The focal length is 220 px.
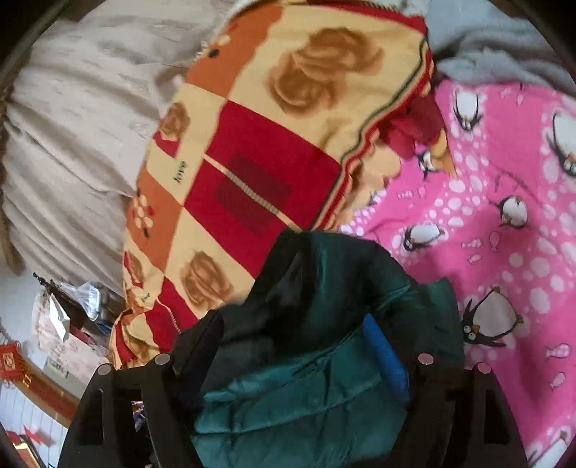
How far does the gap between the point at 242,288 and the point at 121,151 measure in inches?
27.58

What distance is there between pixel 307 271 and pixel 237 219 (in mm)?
320

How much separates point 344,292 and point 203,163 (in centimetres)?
41.9

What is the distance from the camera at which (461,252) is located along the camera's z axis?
6.74 inches

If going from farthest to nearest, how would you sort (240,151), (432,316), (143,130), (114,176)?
(114,176) → (143,130) → (240,151) → (432,316)

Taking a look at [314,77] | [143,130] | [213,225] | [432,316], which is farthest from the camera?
[143,130]

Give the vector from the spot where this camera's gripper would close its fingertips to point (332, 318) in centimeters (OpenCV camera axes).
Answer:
(2.3, 0.0, -0.4)

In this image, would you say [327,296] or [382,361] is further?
[327,296]

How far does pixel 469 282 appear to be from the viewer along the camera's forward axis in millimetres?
148

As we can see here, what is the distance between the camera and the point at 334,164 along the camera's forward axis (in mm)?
312

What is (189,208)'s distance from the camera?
47.0 centimetres

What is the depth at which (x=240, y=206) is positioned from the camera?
410 mm

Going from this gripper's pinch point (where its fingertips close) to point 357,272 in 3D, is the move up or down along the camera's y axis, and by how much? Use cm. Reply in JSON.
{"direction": "up", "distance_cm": 2.6}

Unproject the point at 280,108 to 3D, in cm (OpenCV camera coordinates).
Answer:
(-1.6, -24.5, 31.4)

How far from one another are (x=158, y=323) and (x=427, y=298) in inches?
32.75

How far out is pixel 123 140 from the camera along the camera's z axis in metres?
0.552

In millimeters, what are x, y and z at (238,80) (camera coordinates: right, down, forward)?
(-99, -333, 318)

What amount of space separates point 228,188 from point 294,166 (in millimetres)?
146

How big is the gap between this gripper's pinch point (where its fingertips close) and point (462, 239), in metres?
0.189

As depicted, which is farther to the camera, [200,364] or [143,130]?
[143,130]

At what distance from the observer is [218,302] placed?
1.708 feet

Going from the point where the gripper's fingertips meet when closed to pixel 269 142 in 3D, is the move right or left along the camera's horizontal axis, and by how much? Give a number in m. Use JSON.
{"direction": "left", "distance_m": 0.037}

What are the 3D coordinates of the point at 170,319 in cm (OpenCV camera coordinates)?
(-41.5, 22.4, 67.2)

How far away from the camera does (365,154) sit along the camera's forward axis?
282 millimetres

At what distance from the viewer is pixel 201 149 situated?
407mm

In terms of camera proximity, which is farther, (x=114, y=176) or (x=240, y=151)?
(x=114, y=176)

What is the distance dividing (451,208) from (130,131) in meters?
0.904
